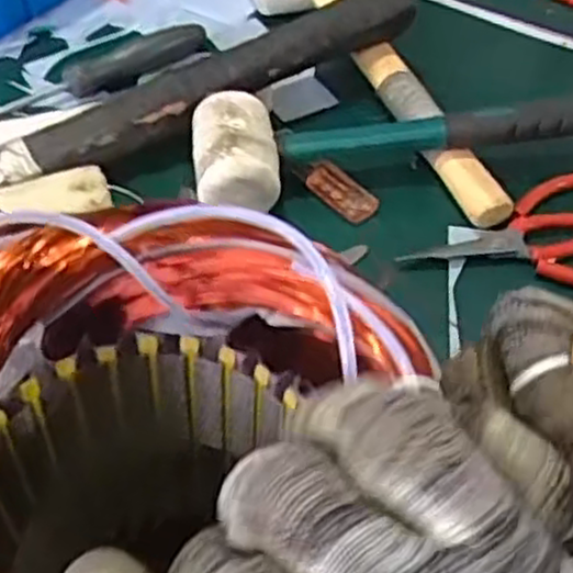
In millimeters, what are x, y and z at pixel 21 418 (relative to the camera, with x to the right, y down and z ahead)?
(-72, 36, 229)

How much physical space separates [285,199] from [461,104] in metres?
0.20

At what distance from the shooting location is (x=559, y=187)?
49.6 centimetres

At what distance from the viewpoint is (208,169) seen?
0.46m

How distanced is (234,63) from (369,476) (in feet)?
1.31

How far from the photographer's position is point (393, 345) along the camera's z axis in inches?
7.62

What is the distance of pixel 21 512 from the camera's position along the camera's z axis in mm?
249

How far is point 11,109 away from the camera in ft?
1.76

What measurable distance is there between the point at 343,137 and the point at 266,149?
0.06 meters

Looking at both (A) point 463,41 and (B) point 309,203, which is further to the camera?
(A) point 463,41

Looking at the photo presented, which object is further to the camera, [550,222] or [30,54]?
[30,54]

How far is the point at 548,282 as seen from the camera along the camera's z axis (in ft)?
1.50

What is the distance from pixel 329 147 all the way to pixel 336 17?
0.10 meters

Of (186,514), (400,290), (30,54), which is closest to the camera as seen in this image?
(186,514)

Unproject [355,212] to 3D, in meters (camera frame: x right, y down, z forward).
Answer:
(0.042, -0.044, 0.486)

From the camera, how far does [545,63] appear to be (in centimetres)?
60.3

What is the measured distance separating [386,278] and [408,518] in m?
0.32

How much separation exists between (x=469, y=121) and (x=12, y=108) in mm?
288

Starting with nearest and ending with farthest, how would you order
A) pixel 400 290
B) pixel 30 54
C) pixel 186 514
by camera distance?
pixel 186 514
pixel 400 290
pixel 30 54

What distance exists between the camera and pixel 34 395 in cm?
22.8

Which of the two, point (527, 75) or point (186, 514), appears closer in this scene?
point (186, 514)

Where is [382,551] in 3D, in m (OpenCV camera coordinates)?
(0.017, 0.045, 0.139)

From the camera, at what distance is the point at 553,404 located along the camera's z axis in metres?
0.19
